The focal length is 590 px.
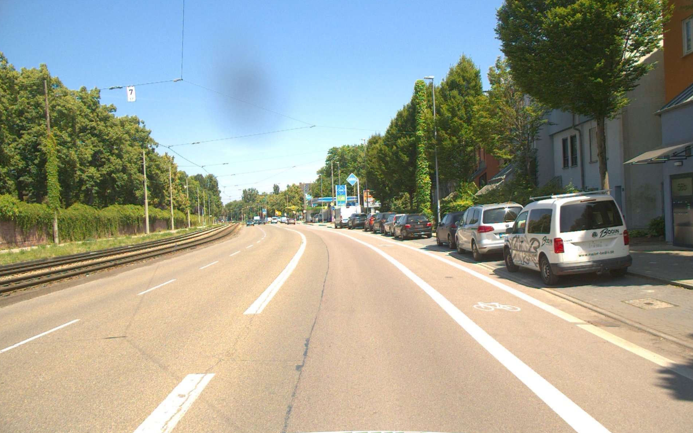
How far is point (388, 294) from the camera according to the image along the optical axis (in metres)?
11.5

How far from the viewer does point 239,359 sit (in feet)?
21.6

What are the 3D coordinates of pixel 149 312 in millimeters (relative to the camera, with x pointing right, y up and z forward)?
(-3496, -1629, 10499)

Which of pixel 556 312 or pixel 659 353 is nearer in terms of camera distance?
pixel 659 353

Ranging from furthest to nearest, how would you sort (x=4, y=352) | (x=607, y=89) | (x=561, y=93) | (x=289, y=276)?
(x=561, y=93)
(x=607, y=89)
(x=289, y=276)
(x=4, y=352)

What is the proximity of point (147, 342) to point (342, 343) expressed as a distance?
105 inches

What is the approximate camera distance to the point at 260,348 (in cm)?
710

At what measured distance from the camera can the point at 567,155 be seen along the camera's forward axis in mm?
30595

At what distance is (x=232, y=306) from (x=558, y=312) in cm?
559

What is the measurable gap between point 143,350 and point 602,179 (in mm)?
23959

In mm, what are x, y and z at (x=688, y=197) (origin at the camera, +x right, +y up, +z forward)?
(9906, 530, 16938)

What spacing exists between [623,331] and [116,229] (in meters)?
61.1

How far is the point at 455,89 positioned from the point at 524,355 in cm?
3478

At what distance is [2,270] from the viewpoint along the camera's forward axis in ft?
79.9

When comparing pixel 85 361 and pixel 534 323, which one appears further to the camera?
pixel 534 323

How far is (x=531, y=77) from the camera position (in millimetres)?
21379

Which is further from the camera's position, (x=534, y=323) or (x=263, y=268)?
(x=263, y=268)

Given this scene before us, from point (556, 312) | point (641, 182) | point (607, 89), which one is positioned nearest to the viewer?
point (556, 312)

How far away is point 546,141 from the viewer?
32.6m

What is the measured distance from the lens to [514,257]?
15.3 metres

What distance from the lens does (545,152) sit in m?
32.6

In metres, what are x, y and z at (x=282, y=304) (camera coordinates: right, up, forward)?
(-1.12, -1.47, 10.36)

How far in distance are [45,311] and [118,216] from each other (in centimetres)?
5392
